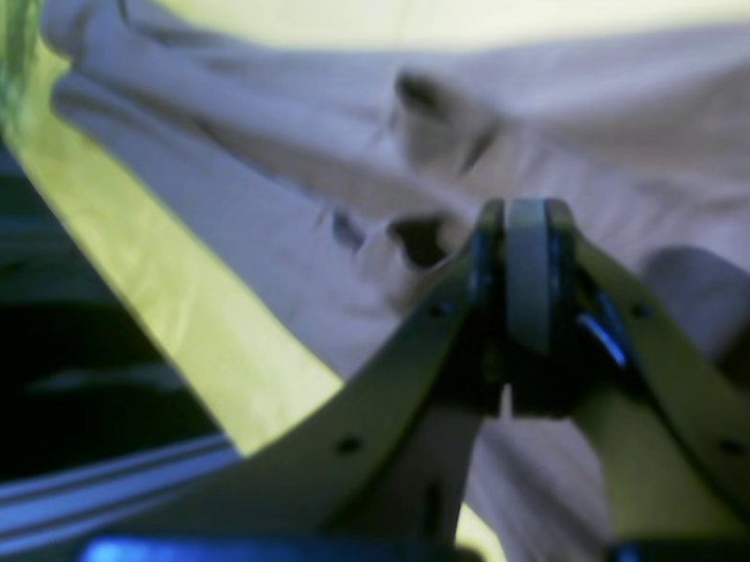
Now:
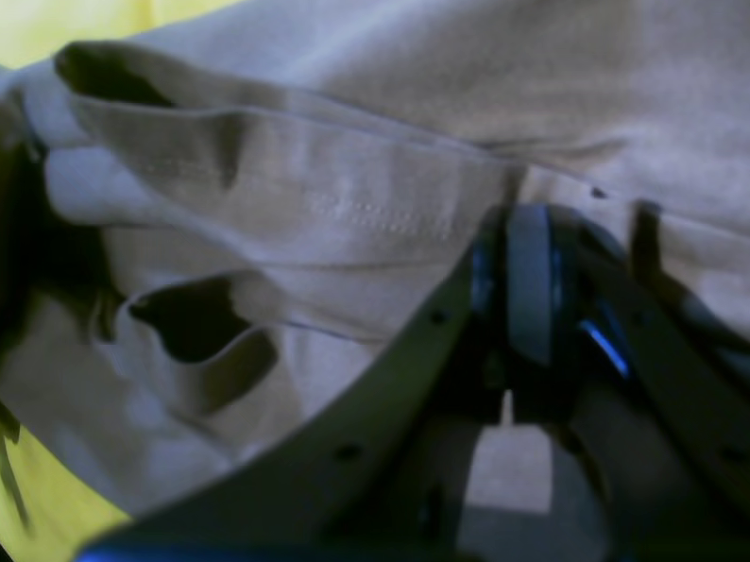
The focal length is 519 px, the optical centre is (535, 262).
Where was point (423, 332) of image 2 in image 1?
on the gripper
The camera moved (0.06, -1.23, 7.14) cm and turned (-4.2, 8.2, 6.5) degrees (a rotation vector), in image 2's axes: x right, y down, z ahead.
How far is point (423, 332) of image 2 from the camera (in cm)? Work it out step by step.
Same point in image 1: it moves with the camera, so can't triangulate
Depth ≈ 7.9 cm
